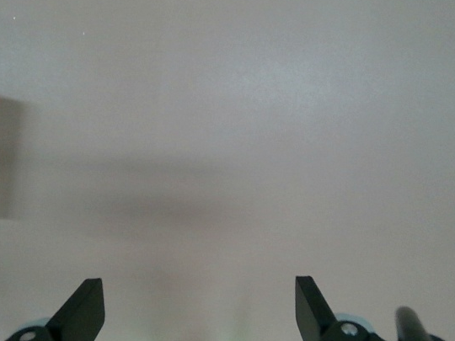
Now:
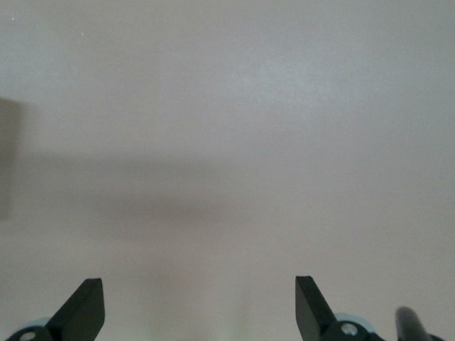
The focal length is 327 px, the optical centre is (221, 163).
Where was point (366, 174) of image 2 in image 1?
[367, 175]
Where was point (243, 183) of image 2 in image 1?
[243, 183]
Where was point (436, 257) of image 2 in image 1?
[436, 257]
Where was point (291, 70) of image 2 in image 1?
[291, 70]
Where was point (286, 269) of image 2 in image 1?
[287, 269]
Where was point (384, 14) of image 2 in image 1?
[385, 15]
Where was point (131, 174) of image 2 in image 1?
[132, 174]
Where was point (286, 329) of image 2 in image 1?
[286, 329]
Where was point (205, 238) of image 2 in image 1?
[205, 238]
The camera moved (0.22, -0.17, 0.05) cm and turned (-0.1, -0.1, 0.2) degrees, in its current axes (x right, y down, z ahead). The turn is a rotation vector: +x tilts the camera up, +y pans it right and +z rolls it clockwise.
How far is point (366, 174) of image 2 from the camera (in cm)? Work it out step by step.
In image 1: (367, 175)
Lens distortion: small
Corrected for the turn = (367, 175) rotated by (0.1, 0.1, -0.2) degrees = (368, 174)
Disparity in x = 368 − 366 = 2 px, too small to triangulate
Depth ≈ 64.4 cm
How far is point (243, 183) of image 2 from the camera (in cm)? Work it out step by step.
In image 1: (243, 183)
Lens distortion: small
Corrected for the turn = (243, 183) rotated by (0.1, 0.1, -0.2) degrees = (244, 182)
Disparity in x = 244 − 243 = 1 px, too small to triangulate
Depth ≈ 65.7 cm
